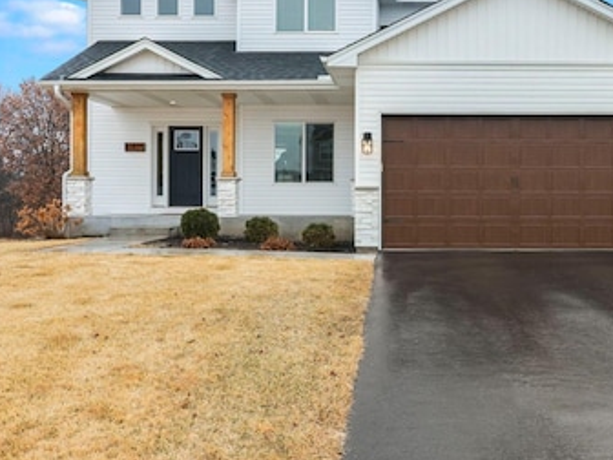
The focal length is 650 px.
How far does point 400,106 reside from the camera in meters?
13.3

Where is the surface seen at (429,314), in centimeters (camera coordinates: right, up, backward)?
(140, -96, -728)

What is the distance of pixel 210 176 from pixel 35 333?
11.9 m

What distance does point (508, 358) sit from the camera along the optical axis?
17.9 ft

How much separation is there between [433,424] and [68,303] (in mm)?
4917

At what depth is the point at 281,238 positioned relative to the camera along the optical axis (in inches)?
589

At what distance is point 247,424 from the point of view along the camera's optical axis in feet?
13.5

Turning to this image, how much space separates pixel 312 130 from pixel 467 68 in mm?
5320

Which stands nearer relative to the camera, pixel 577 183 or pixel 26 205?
pixel 577 183

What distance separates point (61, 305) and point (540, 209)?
932cm

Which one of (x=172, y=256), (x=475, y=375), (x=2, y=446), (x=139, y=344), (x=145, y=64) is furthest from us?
(x=145, y=64)

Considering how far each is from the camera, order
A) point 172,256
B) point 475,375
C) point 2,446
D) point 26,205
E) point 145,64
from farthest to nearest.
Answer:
point 26,205 > point 145,64 > point 172,256 > point 475,375 > point 2,446

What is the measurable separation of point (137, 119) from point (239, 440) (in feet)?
50.7

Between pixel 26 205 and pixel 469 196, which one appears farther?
pixel 26 205

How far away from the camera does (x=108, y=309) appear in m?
7.34

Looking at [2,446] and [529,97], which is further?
[529,97]

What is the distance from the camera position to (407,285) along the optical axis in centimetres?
921

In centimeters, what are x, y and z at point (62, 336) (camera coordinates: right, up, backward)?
(-213, -94, -623)

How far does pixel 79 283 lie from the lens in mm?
8951

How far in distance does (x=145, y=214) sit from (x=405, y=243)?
761 cm

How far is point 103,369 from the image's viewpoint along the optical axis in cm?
527

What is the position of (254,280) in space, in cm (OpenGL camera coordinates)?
(-68, -68, -918)

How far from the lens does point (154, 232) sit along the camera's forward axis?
17199 millimetres
